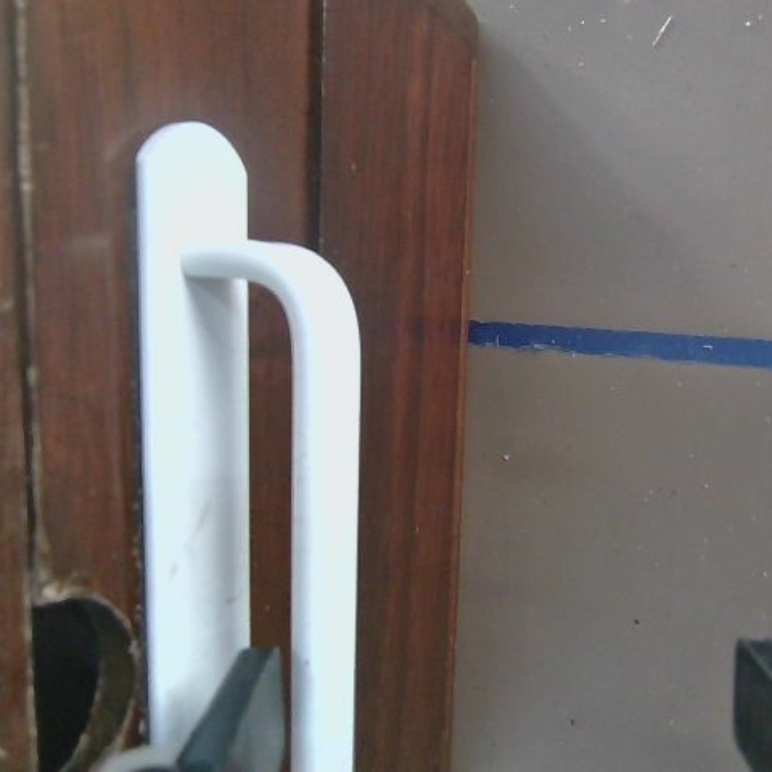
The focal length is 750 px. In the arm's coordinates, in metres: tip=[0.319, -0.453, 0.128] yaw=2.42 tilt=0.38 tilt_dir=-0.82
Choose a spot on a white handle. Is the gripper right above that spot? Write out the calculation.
White handle: at (198, 258)
Where the gripper would land: (610, 517)
Offset right in the image ≈ -0.044 m
Offset up in the image ≈ 0.084 m
Image right, in the arm's axes = (cos(yaw), sin(yaw)) = (cos(2.42), sin(2.42)) = (-0.751, 0.661)
Image up, in the arm's axes = (-sin(yaw), cos(yaw)) = (-0.661, -0.751)
Move = offset right · image right + offset up · image up = -0.044 · (-0.751, 0.661) + 0.084 · (-0.661, -0.751) = (-0.022, -0.092) m
New position = tip + move = (0.319, -0.453) + (-0.022, -0.092) = (0.297, -0.545) m
Distance to move = √((-0.022)² + (-0.092)²) = 0.095 m
Lined up (within 0.02 m)? 0.095 ≥ 0.02, so no
